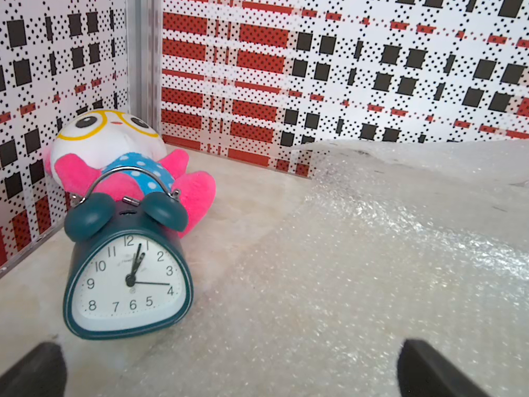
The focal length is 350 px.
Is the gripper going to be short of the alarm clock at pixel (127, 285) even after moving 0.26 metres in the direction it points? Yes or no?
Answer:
No.
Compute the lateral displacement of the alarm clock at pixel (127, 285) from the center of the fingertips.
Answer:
Close to 2.7 inches left.
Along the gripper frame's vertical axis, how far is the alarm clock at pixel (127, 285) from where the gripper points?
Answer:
Move the gripper 3.8 inches down.
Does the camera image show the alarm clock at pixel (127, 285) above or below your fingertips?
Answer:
The alarm clock at pixel (127, 285) appears above the fingertips in the camera image.
